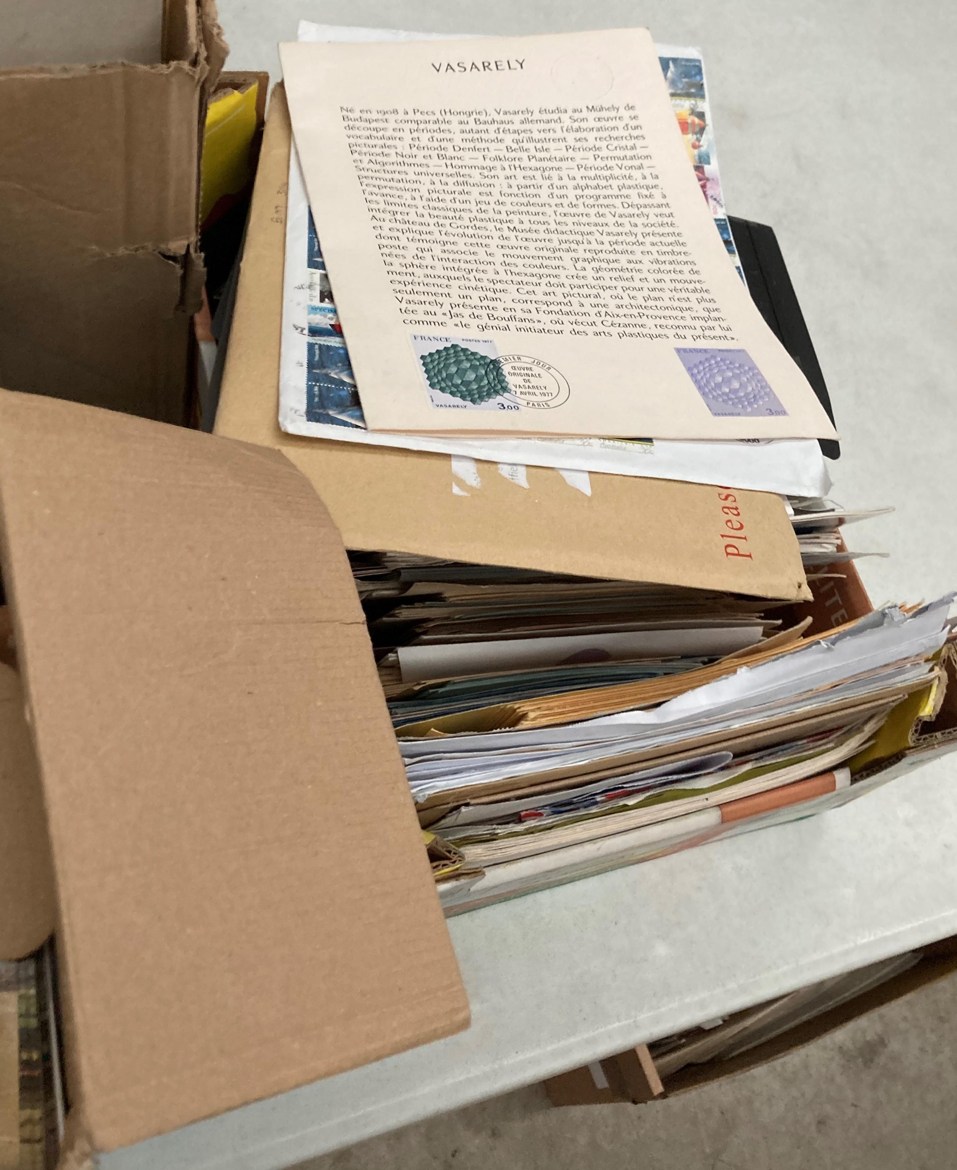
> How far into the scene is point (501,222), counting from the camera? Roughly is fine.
25 inches from the camera.
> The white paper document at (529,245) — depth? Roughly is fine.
I'd say 25 inches.
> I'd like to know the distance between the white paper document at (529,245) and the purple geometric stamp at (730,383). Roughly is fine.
approx 5 inches
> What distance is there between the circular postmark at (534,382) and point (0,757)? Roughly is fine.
The distance is about 11 inches.
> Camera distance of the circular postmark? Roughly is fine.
Depth: 23 inches.
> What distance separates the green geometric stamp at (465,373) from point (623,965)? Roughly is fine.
That's roughly 12 inches.
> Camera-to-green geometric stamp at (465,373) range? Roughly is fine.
23 inches or so.
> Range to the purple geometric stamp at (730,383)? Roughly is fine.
Estimated at 24 inches.
